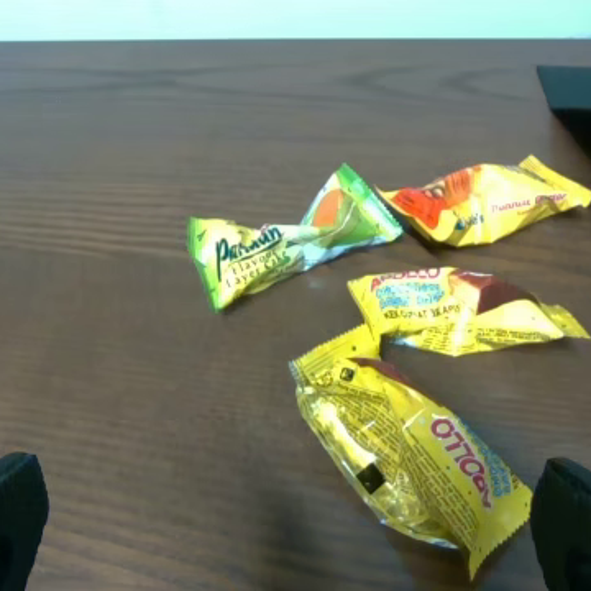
Answer with one object name: which is closer to the gripper's fingertips, the yellow packet at (435, 483) or the Apollo packet at (450, 311)? Answer: the yellow packet
If we want the gripper farther from the green packet at (245, 256), do we nudge it right or left? Answer: right
Given the yellow packet at (435, 483), is the green packet at (245, 256) down or up from it in the picture? Answer: up
to bring the green packet at (245, 256) to the yellow packet at (435, 483), closer to camera or farther from camera? Answer: closer
